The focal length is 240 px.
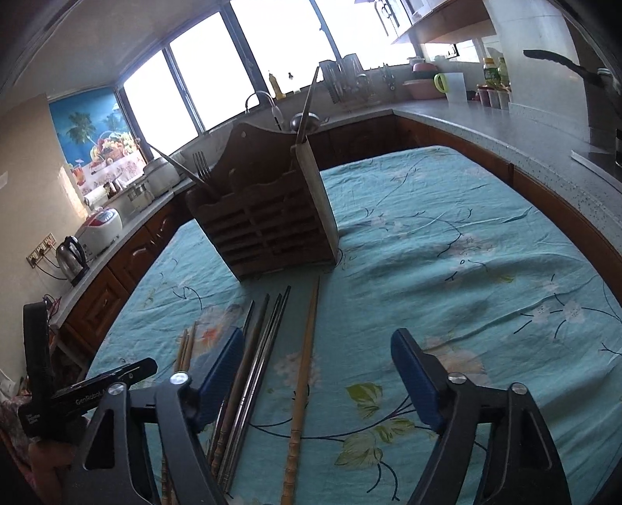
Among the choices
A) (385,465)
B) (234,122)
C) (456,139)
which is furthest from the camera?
(234,122)

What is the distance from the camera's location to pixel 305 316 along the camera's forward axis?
8.98 inches

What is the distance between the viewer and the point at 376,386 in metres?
0.152

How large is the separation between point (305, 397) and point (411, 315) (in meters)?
0.108

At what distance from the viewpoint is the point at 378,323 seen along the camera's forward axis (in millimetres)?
193

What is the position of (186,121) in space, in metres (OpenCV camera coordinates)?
(-1.168, -1.311, 1.627)

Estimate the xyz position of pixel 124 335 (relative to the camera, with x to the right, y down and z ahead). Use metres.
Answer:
(-0.344, 0.123, 0.316)

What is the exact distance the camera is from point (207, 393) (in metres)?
0.069

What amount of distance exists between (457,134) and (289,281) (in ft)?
1.715

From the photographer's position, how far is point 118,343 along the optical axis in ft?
0.991

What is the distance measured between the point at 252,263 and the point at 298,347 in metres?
0.133

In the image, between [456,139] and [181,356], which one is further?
[456,139]

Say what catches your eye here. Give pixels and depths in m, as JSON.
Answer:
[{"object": "sink tap", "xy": [276, 112], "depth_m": 1.361}, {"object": "single wooden chopstick", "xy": [305, 357], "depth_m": 0.191}, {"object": "fork", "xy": [201, 165], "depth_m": 0.267}, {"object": "jug", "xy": [453, 87], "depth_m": 0.741}]

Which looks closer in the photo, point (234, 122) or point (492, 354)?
point (492, 354)

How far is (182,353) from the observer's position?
24.0 cm

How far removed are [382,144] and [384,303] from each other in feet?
3.743

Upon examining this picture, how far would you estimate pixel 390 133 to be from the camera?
1.045m

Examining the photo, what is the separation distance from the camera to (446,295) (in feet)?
0.608
